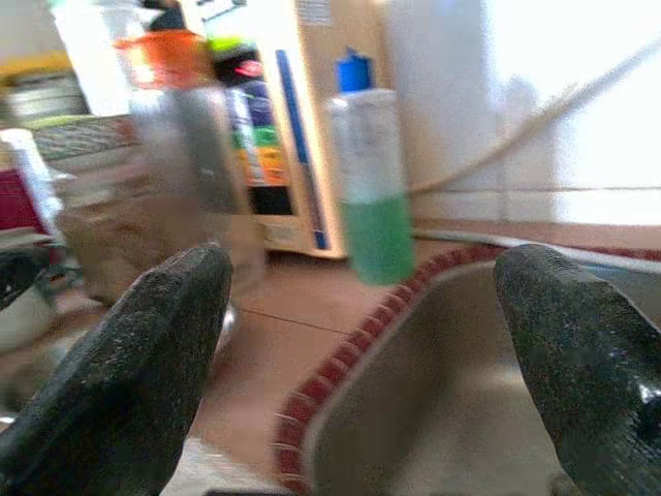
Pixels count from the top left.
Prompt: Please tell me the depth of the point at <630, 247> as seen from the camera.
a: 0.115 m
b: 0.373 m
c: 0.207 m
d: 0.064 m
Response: b

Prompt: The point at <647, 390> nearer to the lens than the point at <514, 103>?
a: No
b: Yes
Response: b

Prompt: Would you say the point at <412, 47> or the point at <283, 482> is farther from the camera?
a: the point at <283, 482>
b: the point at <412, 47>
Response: b

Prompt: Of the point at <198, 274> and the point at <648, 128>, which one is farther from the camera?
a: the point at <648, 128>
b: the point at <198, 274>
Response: a

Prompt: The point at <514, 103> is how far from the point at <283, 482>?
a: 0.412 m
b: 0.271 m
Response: a

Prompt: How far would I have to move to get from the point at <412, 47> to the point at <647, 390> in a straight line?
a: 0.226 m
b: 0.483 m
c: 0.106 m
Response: b

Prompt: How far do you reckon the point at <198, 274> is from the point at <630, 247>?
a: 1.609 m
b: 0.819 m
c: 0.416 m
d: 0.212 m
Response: c

